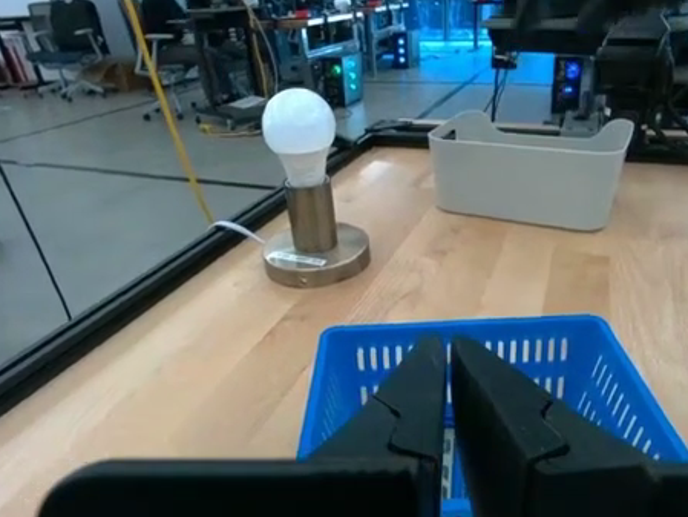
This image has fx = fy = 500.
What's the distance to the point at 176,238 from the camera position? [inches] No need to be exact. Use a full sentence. The point at 176,238 has a depth from the camera of 100 inches.
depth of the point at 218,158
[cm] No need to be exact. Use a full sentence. From where the picture was taken, the point at 218,158 is about 373 centimeters away.
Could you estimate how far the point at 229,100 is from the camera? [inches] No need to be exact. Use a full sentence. The range from the camera to the point at 229,100 is 184 inches.
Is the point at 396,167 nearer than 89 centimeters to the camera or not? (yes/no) Yes
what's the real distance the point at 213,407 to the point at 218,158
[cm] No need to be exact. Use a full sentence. The Euclidean distance from the point at 213,407 to the point at 218,158 measures 360 centimeters.
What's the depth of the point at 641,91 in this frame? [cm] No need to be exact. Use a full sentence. Seen from the camera, the point at 641,91 lies at a depth of 60 centimeters.
